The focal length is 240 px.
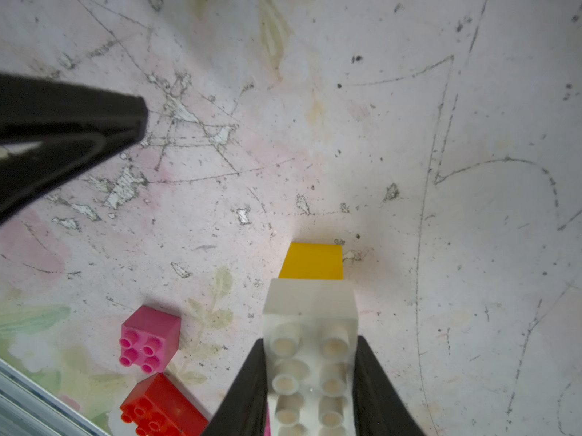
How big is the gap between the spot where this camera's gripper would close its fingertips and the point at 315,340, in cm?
1.9

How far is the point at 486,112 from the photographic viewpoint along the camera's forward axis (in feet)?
0.371

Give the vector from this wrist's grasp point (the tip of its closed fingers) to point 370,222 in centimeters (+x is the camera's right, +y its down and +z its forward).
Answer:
(4.0, -4.7, 4.5)

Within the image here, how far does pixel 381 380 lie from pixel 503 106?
0.128m

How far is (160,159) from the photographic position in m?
0.151

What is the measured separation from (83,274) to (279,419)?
7.22 inches

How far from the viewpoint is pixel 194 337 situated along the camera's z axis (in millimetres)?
194

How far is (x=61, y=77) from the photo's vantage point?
14.5 centimetres

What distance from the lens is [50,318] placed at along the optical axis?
21.3 centimetres

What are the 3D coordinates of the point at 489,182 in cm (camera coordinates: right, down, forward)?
(10.5, -1.8, 12.3)

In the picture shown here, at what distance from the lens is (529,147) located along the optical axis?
114mm

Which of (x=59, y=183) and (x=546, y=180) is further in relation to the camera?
(x=546, y=180)

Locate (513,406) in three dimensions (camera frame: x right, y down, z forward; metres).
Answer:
(0.158, 0.125, 0.166)

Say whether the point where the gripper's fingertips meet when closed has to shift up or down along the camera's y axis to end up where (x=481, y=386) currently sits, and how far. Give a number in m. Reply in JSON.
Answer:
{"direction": "down", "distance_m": 0.061}

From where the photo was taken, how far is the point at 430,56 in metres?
0.110

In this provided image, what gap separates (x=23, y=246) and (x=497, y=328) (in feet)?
1.095

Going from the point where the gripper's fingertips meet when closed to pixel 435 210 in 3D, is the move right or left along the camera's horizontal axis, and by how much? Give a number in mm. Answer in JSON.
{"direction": "right", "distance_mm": 75}

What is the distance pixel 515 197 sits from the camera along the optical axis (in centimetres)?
12.3

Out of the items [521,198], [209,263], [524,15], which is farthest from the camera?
[209,263]

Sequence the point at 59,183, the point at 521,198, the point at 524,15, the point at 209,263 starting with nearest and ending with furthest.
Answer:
the point at 59,183, the point at 524,15, the point at 521,198, the point at 209,263

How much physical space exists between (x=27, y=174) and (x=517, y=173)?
192mm

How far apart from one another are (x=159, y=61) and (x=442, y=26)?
0.141 m

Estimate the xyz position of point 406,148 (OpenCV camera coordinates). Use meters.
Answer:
(0.061, -0.034, 0.125)

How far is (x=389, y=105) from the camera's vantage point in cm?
12.0

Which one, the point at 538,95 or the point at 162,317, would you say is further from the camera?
the point at 162,317

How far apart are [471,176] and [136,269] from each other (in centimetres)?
22.0

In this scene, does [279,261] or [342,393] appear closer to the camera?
[342,393]
